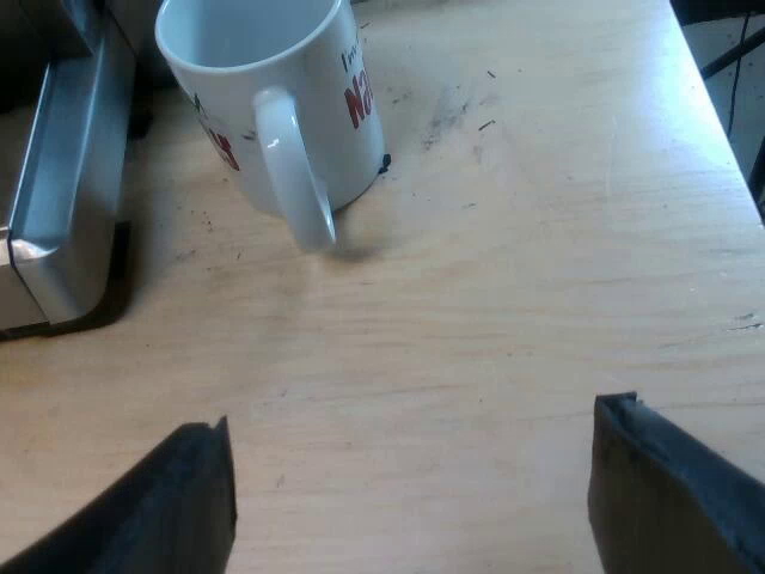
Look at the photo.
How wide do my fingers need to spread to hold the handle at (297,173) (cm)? The handle at (297,173) is approximately 1.7 centimetres in width.
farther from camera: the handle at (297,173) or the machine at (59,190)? Of the handle at (297,173) and the machine at (59,190), the more distant from the viewpoint is the machine.
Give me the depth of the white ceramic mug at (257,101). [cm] Looking through the camera, the white ceramic mug at (257,101) is about 29.5 centimetres away.
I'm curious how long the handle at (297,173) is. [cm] Taking its longest dimension, the handle at (297,173) measures about 6.8 centimetres.
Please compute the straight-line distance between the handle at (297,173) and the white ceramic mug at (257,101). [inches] In the real scene, the handle at (297,173) and the white ceramic mug at (257,101) are separated by 1.5 inches, point to point.
